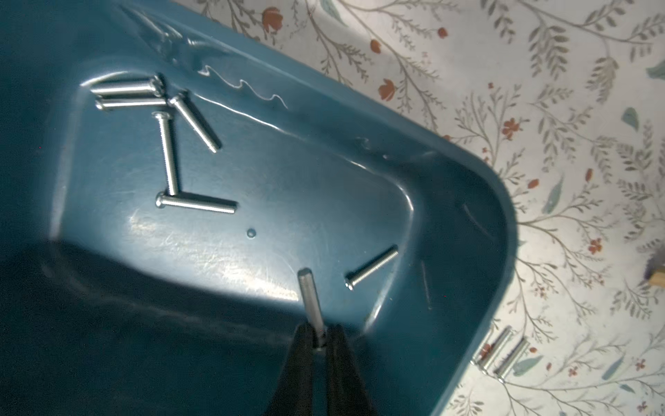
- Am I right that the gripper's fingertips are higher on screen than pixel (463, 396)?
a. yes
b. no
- a
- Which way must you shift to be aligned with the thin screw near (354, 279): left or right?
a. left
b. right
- b
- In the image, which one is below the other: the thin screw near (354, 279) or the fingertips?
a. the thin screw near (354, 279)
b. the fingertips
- b
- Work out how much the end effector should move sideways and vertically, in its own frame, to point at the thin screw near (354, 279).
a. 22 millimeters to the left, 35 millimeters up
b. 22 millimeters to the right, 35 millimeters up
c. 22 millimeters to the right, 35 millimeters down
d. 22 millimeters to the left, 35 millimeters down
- c
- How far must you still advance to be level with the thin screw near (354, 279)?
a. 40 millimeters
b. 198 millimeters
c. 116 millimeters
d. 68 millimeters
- d
